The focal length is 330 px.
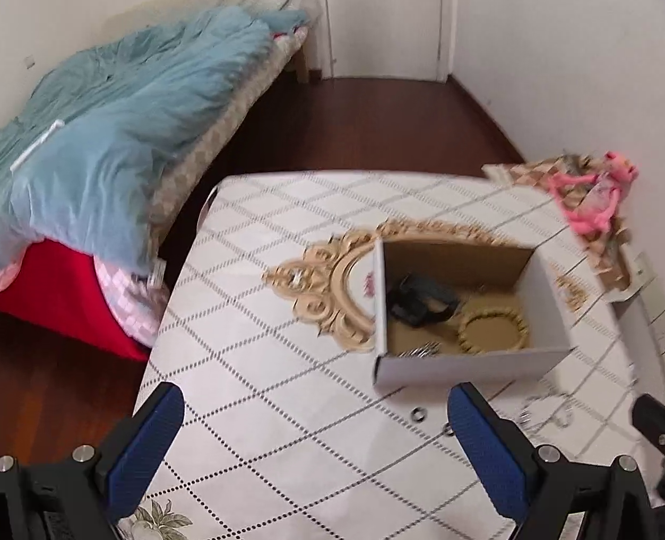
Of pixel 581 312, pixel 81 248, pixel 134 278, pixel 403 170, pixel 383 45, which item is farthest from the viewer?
pixel 383 45

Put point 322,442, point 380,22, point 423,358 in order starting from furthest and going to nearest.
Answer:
point 380,22 > point 322,442 > point 423,358

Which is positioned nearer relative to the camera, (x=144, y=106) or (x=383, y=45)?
(x=144, y=106)

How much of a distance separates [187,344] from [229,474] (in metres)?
0.145

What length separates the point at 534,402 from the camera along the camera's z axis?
257 millimetres

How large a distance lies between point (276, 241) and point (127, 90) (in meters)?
0.735

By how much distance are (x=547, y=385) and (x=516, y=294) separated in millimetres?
112

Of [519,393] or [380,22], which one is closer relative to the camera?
[519,393]

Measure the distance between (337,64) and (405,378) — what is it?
7.901 feet

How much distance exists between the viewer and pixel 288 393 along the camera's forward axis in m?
0.281

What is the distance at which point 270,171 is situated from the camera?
1305 mm

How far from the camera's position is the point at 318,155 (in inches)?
53.92

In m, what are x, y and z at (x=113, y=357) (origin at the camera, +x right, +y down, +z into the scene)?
(-0.639, 0.248, 0.770)

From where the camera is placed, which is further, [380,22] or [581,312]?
[380,22]

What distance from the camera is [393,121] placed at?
1.586 m

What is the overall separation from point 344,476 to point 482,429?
0.195 m

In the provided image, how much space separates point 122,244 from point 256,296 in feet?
0.708

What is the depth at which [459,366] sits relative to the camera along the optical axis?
0.241m

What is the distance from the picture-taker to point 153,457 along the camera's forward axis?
2.99 inches

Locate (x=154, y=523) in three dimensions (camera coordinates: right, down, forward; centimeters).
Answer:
(-15.7, 22.6, 19.2)

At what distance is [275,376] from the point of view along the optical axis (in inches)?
11.50

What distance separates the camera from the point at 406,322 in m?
0.318

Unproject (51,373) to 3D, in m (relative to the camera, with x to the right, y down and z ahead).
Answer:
(-0.904, 0.318, 0.716)
